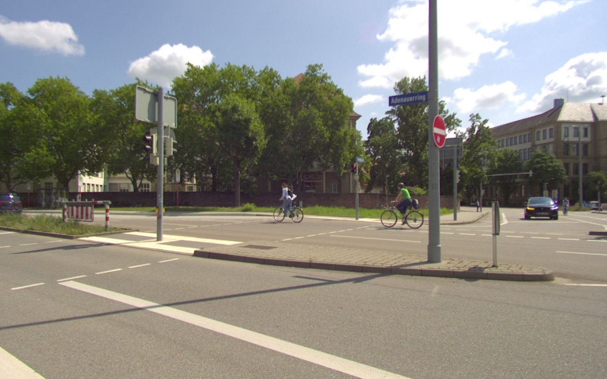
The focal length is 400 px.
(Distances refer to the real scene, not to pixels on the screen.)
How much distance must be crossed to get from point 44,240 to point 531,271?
1352 centimetres

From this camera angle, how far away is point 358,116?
225 ft

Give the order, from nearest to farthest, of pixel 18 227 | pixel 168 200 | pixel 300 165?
pixel 18 227, pixel 300 165, pixel 168 200

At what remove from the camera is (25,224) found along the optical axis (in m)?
16.8

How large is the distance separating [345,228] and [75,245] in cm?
1020

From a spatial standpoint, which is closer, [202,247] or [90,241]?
[202,247]

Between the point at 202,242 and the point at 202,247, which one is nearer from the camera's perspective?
the point at 202,247

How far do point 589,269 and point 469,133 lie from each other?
65.1m

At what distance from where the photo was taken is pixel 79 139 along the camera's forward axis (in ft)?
153

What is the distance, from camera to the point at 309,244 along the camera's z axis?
36.5 feet

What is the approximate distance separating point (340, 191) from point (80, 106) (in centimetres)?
4193

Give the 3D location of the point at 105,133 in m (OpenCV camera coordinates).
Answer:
(-24.83, -6.89, 47.52)

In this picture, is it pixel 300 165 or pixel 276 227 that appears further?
pixel 300 165

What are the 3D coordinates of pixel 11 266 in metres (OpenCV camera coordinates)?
(-6.16, 1.59, 7.81)

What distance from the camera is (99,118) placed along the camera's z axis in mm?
49700

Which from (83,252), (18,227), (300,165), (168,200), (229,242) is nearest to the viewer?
(83,252)

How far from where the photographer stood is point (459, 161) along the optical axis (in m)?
26.0

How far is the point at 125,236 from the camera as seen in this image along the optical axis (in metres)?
13.2

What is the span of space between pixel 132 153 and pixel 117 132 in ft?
26.5

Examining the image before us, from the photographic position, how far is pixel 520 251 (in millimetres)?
9949

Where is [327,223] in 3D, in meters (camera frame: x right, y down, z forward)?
(1.18, 1.64, 19.89)

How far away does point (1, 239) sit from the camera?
12784 millimetres

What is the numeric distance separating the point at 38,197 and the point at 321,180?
4371 centimetres
